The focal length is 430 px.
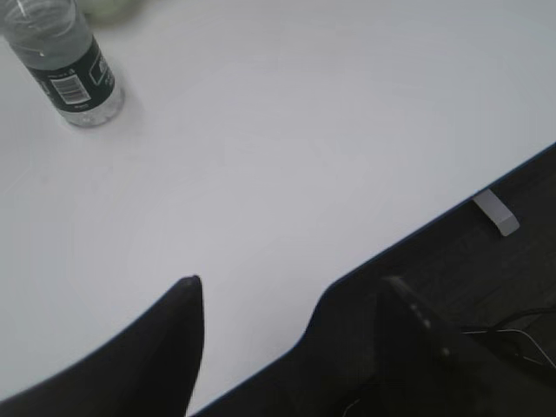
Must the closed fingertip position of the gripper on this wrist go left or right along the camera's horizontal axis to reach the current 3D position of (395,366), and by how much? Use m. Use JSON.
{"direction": "right", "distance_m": 0.025}

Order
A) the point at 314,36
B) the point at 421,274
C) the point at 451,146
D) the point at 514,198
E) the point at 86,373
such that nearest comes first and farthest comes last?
the point at 86,373 < the point at 451,146 < the point at 314,36 < the point at 421,274 < the point at 514,198

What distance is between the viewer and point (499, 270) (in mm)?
1071

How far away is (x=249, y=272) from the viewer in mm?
337

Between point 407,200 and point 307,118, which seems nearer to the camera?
point 407,200

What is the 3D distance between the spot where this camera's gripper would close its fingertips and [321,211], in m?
0.24

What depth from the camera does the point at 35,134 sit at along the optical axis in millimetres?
400

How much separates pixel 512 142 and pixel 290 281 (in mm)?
240

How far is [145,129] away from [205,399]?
0.786ft

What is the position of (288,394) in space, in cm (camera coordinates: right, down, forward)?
(2.3, 44.5, 95.2)

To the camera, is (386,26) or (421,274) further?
(421,274)

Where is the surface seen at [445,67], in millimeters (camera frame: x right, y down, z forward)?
(168, -127, 434)

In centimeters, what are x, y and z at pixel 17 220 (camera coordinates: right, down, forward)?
(-21.8, 2.2, 36.0)

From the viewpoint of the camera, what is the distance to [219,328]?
1.039 ft

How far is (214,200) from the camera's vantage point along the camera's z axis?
0.37 m

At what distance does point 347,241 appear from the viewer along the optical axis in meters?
0.35

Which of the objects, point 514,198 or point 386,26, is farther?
point 514,198

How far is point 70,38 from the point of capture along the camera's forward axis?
329 mm

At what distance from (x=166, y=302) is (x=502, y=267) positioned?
3.763ft

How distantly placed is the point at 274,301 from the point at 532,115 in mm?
298

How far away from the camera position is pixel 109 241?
1.149 ft

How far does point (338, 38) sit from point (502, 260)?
34.19 inches

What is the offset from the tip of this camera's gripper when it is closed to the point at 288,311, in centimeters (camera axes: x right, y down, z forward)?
(0.5, 5.7, 20.2)

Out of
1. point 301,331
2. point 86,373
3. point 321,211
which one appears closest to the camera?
point 86,373

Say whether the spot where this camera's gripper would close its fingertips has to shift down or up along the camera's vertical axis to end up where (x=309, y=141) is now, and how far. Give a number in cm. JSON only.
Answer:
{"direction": "up", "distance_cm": 8.0}

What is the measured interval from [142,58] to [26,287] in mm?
246

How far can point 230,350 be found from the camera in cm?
31.0
